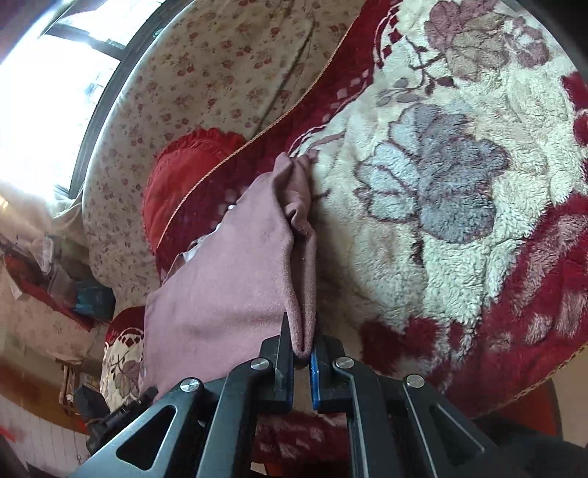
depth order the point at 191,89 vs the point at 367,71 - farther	point at 191,89
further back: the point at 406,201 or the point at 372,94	point at 372,94
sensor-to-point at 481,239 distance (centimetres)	10
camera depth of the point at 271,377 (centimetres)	7
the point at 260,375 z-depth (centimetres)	7
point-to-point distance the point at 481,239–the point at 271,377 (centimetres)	14
